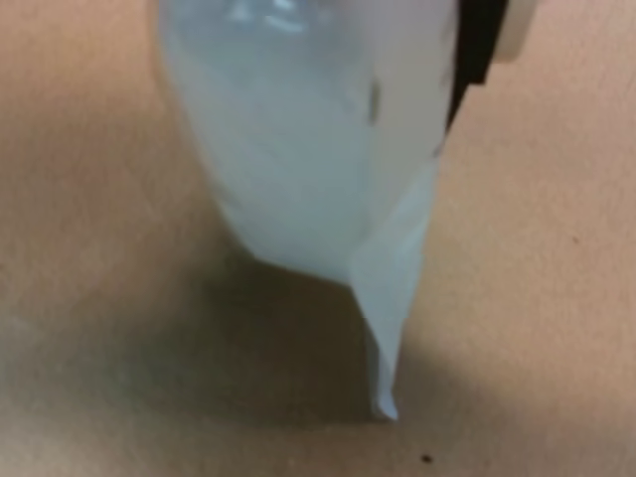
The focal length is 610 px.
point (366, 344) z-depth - 110 mm
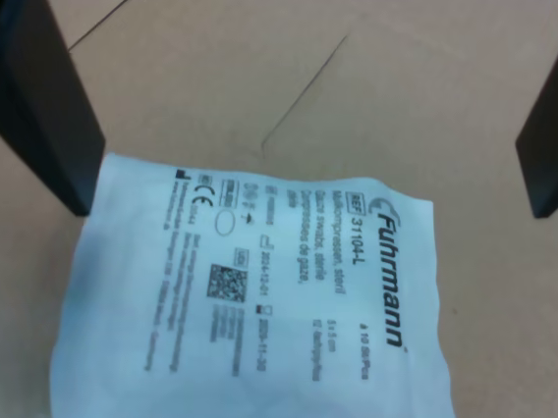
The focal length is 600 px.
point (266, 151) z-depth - 188 mm
